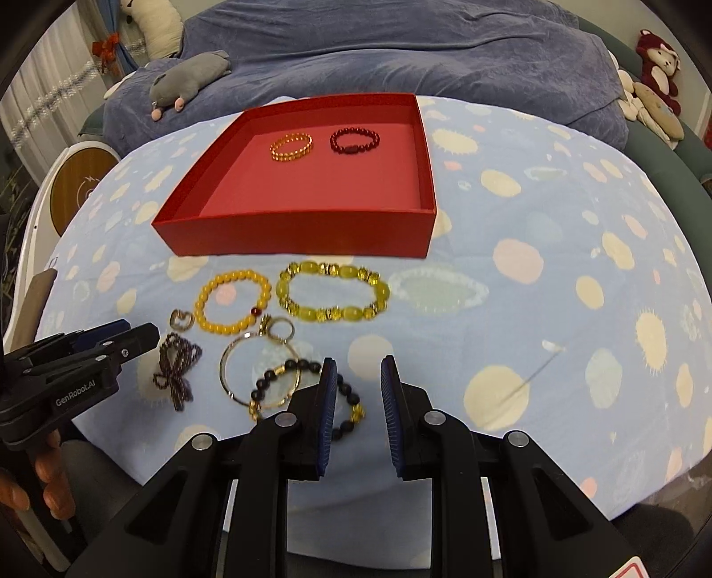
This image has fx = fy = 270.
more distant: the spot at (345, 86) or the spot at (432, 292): the spot at (345, 86)
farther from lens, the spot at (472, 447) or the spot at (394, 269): the spot at (394, 269)
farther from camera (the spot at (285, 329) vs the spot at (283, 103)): the spot at (283, 103)
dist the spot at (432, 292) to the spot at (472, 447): 14 centimeters
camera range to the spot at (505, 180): 25 centimeters
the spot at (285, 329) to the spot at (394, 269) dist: 9 centimeters
